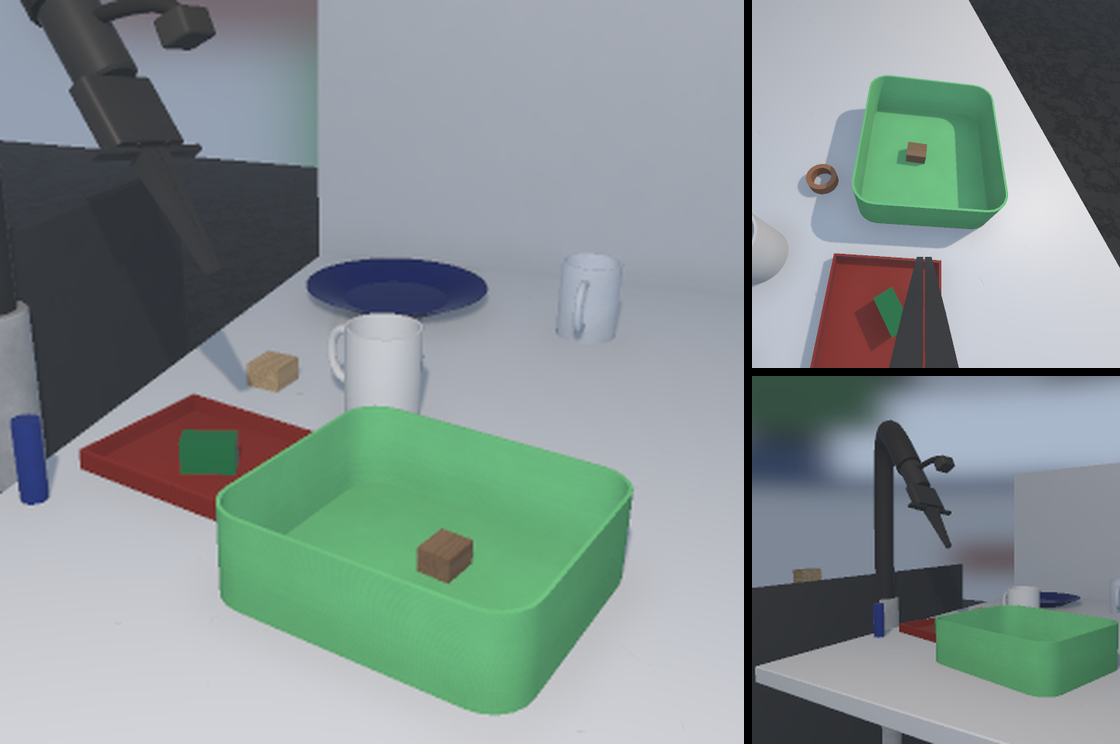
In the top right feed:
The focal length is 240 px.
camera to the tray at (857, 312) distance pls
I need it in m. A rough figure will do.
0.32 m.
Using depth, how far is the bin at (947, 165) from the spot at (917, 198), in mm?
93 mm.
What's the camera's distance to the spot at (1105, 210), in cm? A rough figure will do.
142 cm.
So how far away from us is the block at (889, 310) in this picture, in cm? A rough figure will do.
30 cm.
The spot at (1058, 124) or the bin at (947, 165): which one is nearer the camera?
The bin at (947, 165).
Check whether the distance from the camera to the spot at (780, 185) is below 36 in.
Yes.
